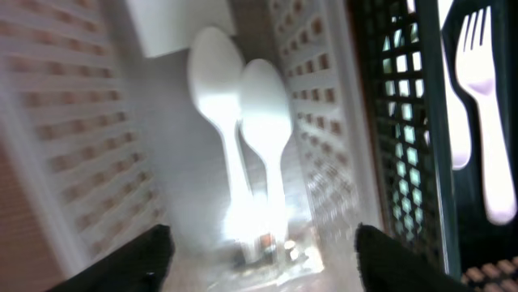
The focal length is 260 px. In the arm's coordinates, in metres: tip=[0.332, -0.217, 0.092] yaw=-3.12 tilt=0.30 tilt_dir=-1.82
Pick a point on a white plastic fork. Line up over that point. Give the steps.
White plastic fork: at (473, 63)
Spot straight below the gripper: (249, 171)
Offset right in the picture: about 0.148 m
Offset up in the picture: about 0.077 m
Picture right, in the arm's axes = (cos(yaw), sin(yaw)) = (cos(-3.12), sin(-3.12)) = (-1.000, -0.022)
Picture up, in the arm's axes = (-sin(yaw), cos(yaw)) = (0.022, -1.000)
Move = offset right * picture right + offset up * picture up = 0.148 * (-1.000, -0.022) + 0.077 * (0.022, -1.000) = (-0.146, -0.080) m
Target = tip + move = (0.332, -0.217) + (-0.146, -0.080) = (0.186, -0.297) m
Length of the move = sqrt((-0.146)^2 + (-0.080)^2) = 0.166 m
Lined up before the move (within 0.02 m)? 0.166 >= 0.02, so no
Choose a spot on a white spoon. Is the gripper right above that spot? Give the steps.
White spoon: at (267, 126)
Spot straight below the gripper: (249, 171)
Offset right in the picture: about 0.012 m
Offset up in the picture: about 0.033 m
Picture right, in the arm's axes = (cos(yaw), sin(yaw)) = (cos(-3.12), sin(-3.12)) = (-1.000, -0.022)
Picture up, in the arm's axes = (-sin(yaw), cos(yaw)) = (0.022, -1.000)
Move = offset right * picture right + offset up * picture up = 0.012 * (-1.000, -0.022) + 0.033 * (0.022, -1.000) = (-0.011, -0.033) m
Target = tip + move = (0.332, -0.217) + (-0.011, -0.033) = (0.321, -0.250) m
Length of the move = sqrt((-0.011)^2 + (-0.033)^2) = 0.035 m
Lined up (within 0.02 m)? 0.035 >= 0.02, so no
